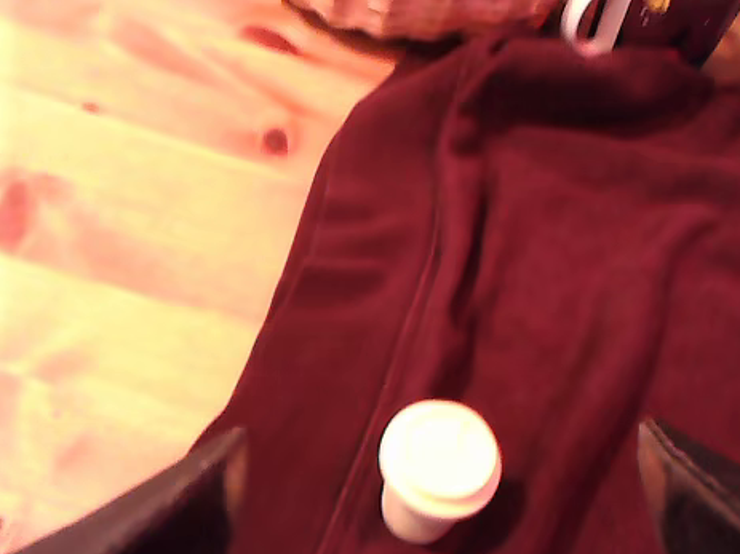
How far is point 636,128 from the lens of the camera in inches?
16.02

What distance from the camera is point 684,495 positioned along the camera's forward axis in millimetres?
105

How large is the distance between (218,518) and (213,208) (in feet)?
0.756

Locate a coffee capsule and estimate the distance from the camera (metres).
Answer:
[435, 468], 0.212 metres

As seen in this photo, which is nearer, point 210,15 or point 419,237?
point 419,237

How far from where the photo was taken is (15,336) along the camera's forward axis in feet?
0.894

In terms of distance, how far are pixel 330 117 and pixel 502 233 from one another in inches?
4.51

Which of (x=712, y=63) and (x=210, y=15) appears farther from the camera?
(x=712, y=63)

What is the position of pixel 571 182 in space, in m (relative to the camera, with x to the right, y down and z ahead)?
(0.105, -0.049, 0.373)

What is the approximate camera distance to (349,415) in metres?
0.264

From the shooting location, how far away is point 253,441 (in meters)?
0.253

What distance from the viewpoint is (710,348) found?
314 millimetres

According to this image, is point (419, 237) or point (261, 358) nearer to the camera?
point (261, 358)

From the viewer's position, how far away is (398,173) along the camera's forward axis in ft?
1.147

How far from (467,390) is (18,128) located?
23.7 centimetres

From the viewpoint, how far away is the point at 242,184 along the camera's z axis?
0.343 meters

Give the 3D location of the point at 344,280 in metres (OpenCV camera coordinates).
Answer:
(-0.011, 0.001, 0.303)

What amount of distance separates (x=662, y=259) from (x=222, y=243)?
0.205m
